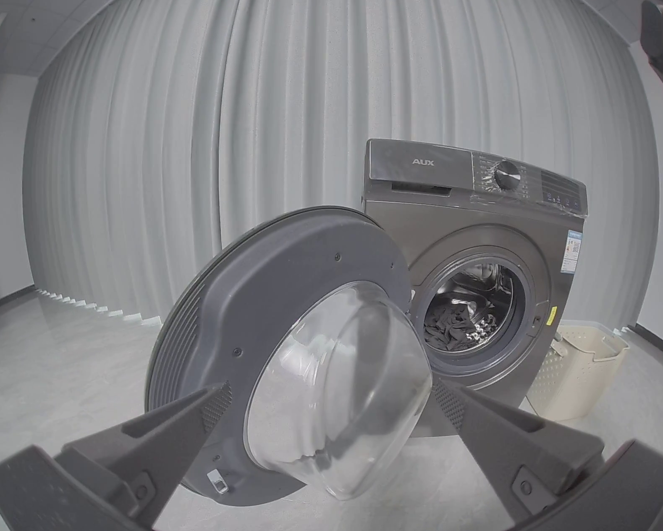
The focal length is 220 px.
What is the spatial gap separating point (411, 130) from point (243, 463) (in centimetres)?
115.5

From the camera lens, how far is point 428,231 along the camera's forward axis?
1.382 feet

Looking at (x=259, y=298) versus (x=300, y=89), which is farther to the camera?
(x=300, y=89)

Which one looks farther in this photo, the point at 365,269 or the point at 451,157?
the point at 451,157

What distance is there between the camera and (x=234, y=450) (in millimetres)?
162

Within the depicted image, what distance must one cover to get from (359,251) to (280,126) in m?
0.923

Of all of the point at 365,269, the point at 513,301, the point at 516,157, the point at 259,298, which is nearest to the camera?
the point at 259,298

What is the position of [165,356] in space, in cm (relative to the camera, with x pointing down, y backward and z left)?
(6.8, -13.1, 12.5)

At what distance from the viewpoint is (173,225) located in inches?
39.24

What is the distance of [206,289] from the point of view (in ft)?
0.497

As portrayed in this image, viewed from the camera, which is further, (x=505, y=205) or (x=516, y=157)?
(x=516, y=157)

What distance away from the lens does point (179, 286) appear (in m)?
1.080

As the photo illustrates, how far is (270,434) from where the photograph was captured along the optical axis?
181mm

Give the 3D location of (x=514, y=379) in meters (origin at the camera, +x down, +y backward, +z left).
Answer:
(0.335, -0.484, -0.549)

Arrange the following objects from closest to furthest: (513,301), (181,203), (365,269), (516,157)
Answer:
(365,269) < (513,301) < (516,157) < (181,203)

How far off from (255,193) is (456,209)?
0.802m

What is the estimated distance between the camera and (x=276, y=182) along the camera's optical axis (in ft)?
3.097

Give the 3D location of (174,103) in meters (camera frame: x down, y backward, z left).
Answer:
(-0.854, -0.823, 0.807)

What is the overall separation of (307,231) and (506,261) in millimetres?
471

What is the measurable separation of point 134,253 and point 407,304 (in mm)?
1523

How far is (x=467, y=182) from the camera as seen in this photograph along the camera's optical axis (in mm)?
379

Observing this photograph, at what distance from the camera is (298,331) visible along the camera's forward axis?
0.645 ft

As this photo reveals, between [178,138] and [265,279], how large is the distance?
4.000ft
